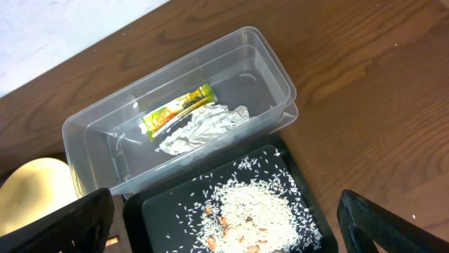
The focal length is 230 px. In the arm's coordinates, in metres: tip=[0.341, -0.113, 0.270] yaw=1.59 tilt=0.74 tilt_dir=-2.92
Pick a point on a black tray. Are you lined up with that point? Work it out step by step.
Black tray: at (151, 209)
Spot straight below the gripper: (255, 199)
Error right in the image ≈ -0.171 m
Error up in the image ≈ -0.019 m
Image right, in the arm's axes = (cos(yaw), sin(yaw)) = (cos(1.59), sin(1.59)) = (-0.019, 1.000)
Image up, in the arm's axes = (-sin(yaw), cos(yaw)) = (-1.000, -0.019)
Move = error right × image right + error up × image up = -0.171 × (-0.019, 1.000) + (-0.019) × (-1.000, -0.019) = (0.022, -0.171) m
Target = tip + move = (0.341, -0.113) + (0.022, -0.171) = (0.363, -0.284) m
Length of the move = √(0.022² + (-0.171)²) = 0.172 m
Lined up (within 0.02 m)? 0.172 ≥ 0.02, so no
